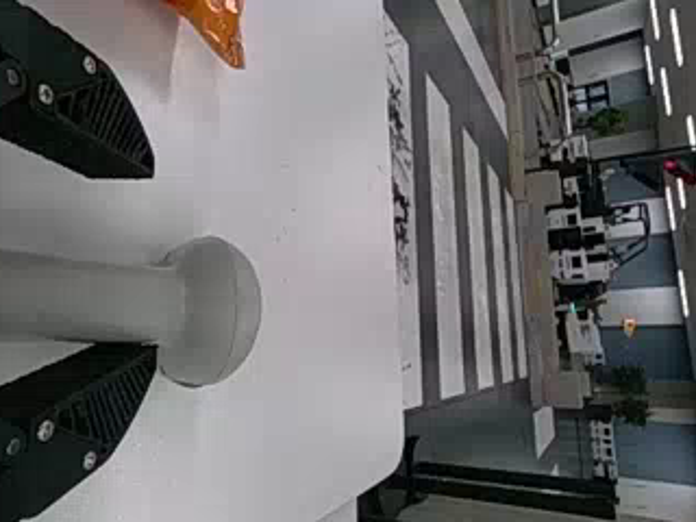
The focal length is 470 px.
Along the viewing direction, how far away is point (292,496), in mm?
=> 336
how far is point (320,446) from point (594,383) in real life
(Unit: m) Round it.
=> 14.94
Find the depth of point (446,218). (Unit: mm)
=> 3492
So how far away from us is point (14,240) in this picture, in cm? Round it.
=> 19
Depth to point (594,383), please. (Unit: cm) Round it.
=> 1332
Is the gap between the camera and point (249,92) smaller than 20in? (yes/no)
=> yes
